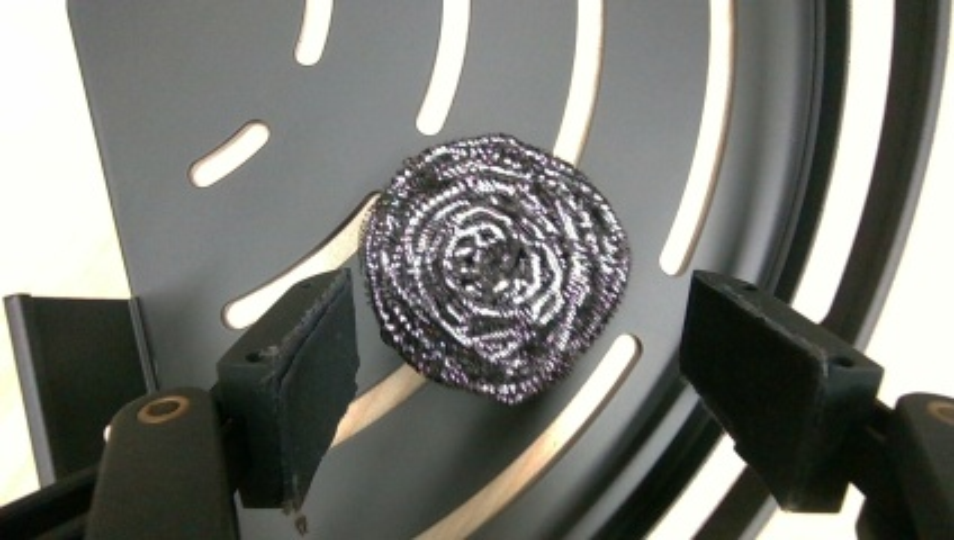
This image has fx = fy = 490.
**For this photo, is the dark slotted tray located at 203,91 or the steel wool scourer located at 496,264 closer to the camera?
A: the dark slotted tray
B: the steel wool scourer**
B

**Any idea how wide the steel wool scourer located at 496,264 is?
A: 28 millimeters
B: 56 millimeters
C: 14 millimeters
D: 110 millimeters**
B

